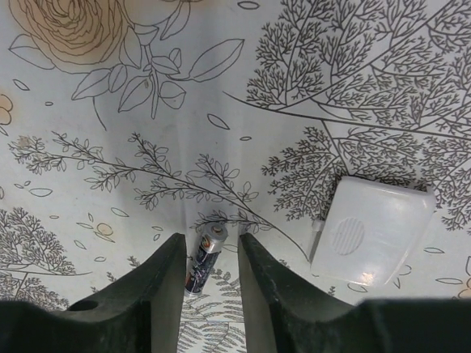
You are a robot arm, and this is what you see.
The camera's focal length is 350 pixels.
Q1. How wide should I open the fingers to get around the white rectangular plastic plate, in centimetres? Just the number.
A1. 3.5

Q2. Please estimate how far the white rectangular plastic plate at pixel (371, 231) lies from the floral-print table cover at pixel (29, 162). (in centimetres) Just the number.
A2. 13.9

